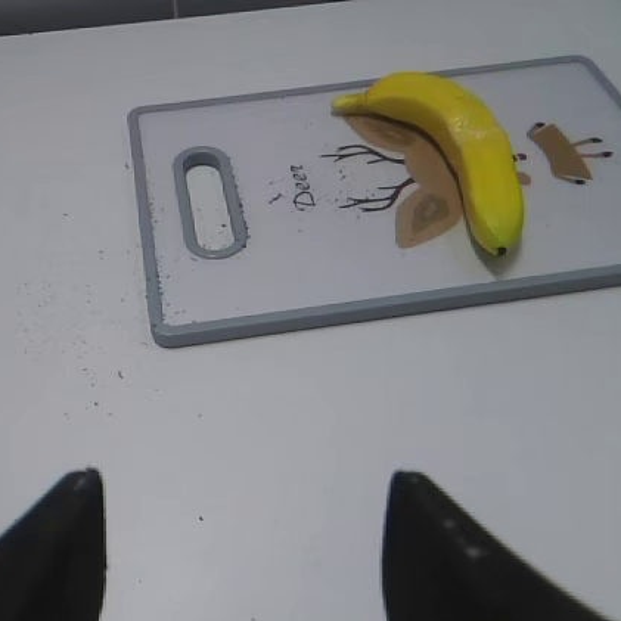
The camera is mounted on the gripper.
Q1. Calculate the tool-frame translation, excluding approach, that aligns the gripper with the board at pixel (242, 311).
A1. 0.3 centimetres to the right, then 6.6 centimetres down.

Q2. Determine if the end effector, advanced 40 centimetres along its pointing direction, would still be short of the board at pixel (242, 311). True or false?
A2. False.

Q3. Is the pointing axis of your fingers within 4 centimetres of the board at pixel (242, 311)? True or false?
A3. False.

